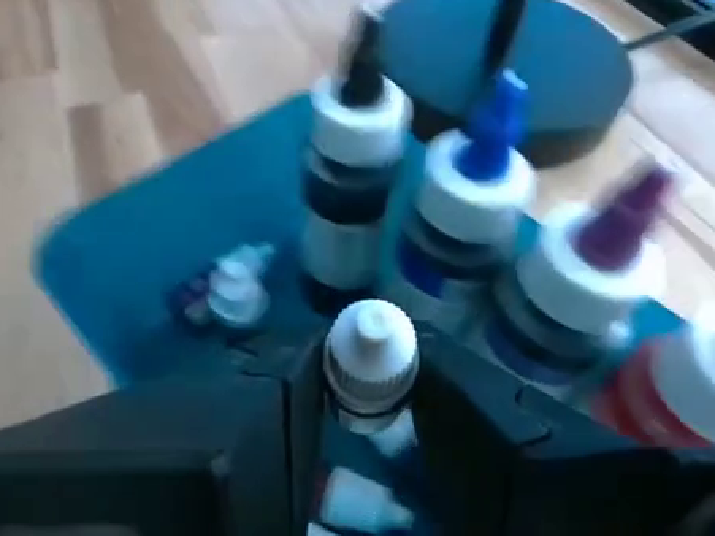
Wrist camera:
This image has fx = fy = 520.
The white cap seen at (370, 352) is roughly 1.6cm across.
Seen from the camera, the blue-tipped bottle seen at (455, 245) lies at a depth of 13.4cm.
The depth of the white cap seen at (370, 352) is 8.5cm.
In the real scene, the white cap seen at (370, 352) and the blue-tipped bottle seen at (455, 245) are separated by 5.9cm, point to point.
